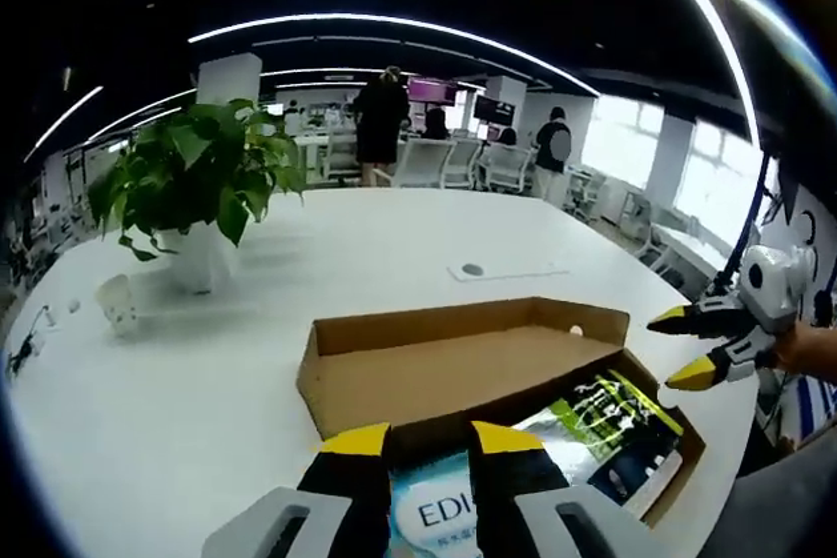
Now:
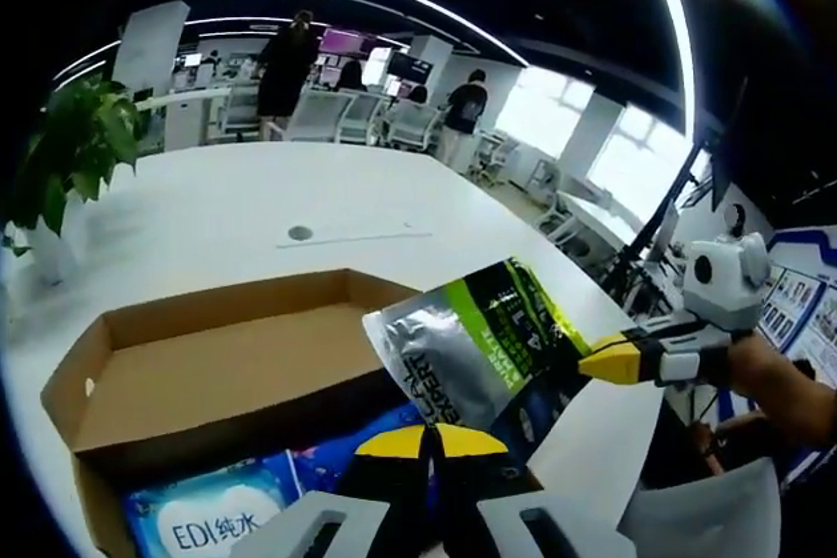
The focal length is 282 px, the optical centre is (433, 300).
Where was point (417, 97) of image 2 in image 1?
[507, 140]
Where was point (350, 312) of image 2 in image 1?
[543, 331]
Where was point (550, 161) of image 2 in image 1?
[637, 193]
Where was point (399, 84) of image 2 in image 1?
[487, 127]
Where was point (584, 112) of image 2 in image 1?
[660, 136]
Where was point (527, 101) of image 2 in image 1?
[606, 133]
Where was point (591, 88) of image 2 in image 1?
[661, 110]
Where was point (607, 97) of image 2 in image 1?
[677, 117]
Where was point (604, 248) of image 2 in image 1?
[698, 277]
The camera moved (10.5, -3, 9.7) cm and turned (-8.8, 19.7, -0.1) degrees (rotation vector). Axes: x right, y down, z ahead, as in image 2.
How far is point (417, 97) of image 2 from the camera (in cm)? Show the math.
Match in image 1: (507, 140)
Lens distortion: too large to triangulate
Estimated depth ≈ 275.7 cm
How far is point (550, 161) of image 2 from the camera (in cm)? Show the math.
Match in image 1: (637, 193)
Lens distortion: too large to triangulate
Estimated depth ≈ 428.3 cm
